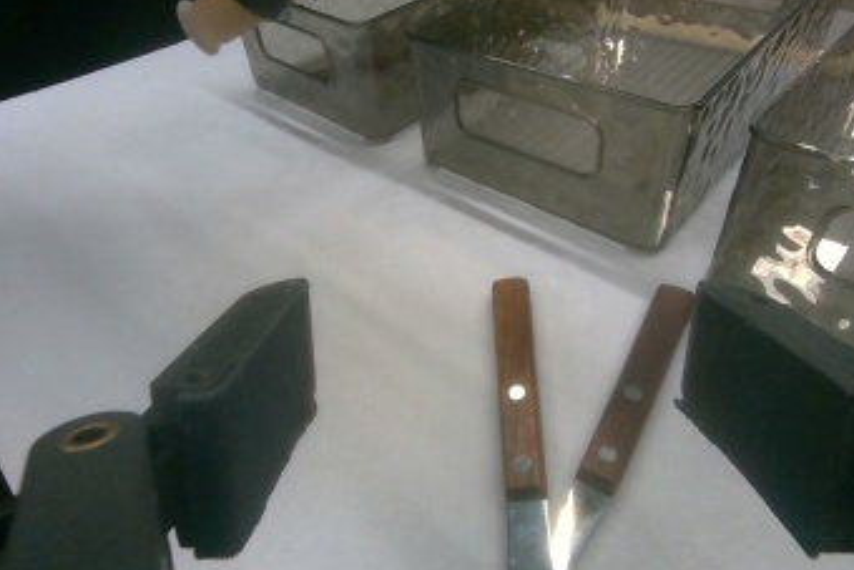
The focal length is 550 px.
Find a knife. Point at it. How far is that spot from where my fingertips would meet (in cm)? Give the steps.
Where the fingertips would meet: at (492, 305), depth ≈ 11.2 cm
Knife: at (616, 433), depth ≈ 18.5 cm
Ahead = object depth − fingertip depth = 18.5 − 11.2 = 7.3 cm
Right of the fingertips ≈ 4.8 cm
Down from the fingertips ≈ 4.7 cm
Total distance = √(ahead² + right² + down²) = √(7.3² + 4.8² + 4.7²) = 9.9 cm
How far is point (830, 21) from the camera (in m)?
0.352
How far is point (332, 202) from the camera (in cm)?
31.0
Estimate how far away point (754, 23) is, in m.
0.400
